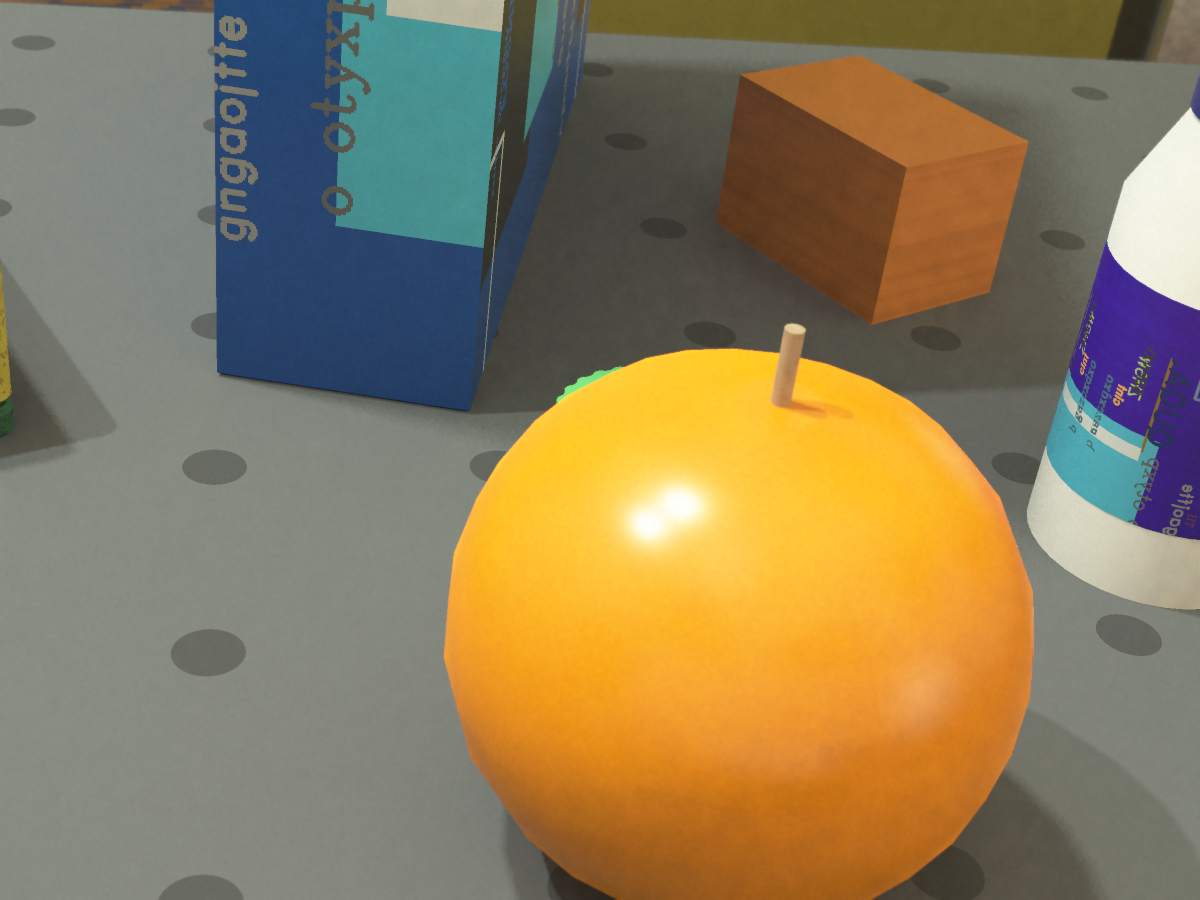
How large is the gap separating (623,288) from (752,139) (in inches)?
1.95

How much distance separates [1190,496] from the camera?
29.3 centimetres

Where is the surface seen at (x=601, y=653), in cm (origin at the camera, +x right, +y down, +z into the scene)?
(0.0, 2.3, 19.5)

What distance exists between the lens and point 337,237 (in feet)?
1.038

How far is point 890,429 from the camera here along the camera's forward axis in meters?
0.211

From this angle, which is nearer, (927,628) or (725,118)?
(927,628)

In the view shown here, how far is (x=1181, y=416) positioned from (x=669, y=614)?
0.429ft

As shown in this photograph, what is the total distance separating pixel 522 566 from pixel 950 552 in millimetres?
50

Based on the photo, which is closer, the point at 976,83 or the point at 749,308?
the point at 749,308

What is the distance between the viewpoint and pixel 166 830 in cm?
23.5

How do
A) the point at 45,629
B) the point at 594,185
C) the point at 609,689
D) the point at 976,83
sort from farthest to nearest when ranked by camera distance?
1. the point at 976,83
2. the point at 594,185
3. the point at 45,629
4. the point at 609,689

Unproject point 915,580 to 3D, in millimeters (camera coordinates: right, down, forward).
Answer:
(36, 15, 197)

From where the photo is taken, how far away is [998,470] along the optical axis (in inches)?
13.30

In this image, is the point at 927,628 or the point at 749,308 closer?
the point at 927,628

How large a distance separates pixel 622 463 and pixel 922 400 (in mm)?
167

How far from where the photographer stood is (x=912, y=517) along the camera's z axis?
201mm

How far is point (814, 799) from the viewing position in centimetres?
19.4

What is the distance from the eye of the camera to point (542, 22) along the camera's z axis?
1.174 feet

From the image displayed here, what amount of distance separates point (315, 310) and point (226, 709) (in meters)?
0.094

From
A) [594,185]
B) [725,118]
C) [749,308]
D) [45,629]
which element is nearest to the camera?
[45,629]

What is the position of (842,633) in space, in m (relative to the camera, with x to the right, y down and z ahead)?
(0.027, 0.020, 0.192)

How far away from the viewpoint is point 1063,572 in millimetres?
311

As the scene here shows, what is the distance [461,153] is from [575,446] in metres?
0.111
